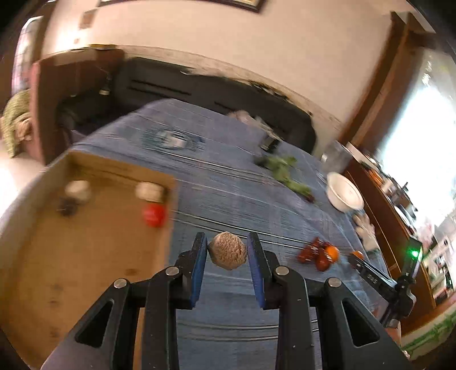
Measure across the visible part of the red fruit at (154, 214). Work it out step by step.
Physical size ~ 3.2 cm
Endpoints: (152, 227), (156, 202)
Apparent size = sqrt((156 - 152)**2 + (227 - 202)**2) = 25 px
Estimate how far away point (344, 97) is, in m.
1.23
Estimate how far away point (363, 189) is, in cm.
80.8
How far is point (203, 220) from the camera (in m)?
0.26
